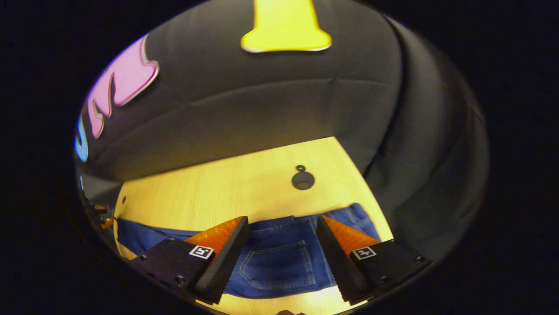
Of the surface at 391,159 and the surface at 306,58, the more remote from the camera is the surface at 391,159.
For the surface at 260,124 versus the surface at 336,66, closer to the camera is the surface at 336,66.
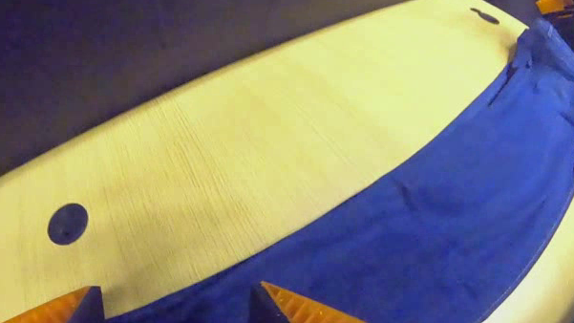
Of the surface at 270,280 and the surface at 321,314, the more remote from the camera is the surface at 270,280.
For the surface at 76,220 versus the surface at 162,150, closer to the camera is the surface at 76,220.
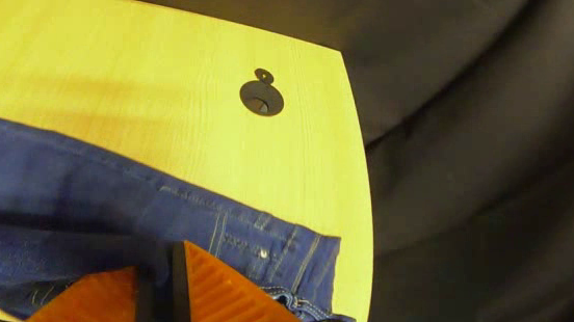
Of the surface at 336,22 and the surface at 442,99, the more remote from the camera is the surface at 442,99.
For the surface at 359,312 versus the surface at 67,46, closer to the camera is the surface at 67,46.
